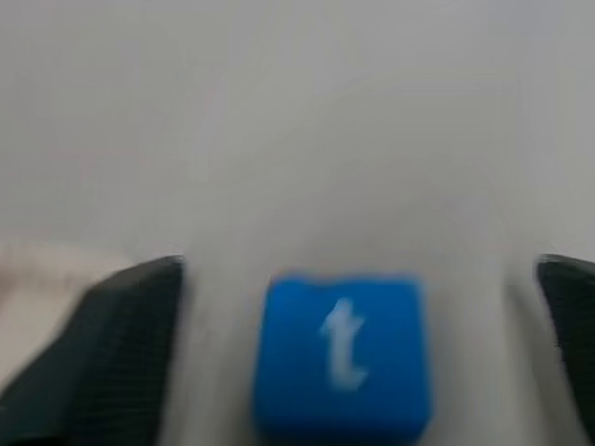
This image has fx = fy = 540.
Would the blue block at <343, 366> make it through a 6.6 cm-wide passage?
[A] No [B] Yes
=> B
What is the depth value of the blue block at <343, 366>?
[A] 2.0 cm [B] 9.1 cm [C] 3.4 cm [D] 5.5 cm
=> B
